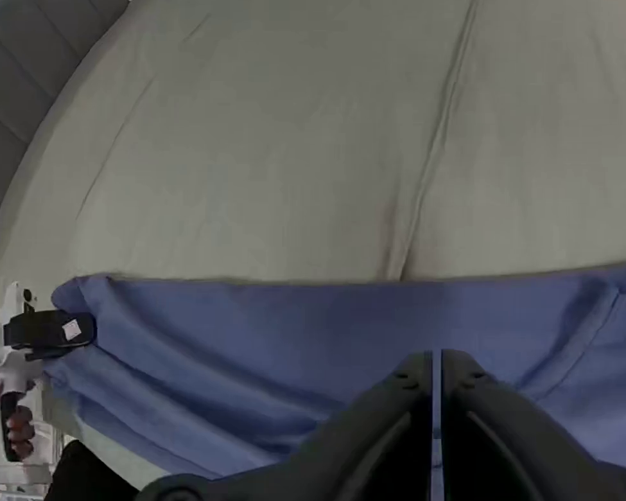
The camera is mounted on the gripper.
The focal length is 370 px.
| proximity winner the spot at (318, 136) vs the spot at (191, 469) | The spot at (191, 469) |
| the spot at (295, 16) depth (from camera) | 451 millimetres |
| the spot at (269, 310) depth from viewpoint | 282 millimetres |
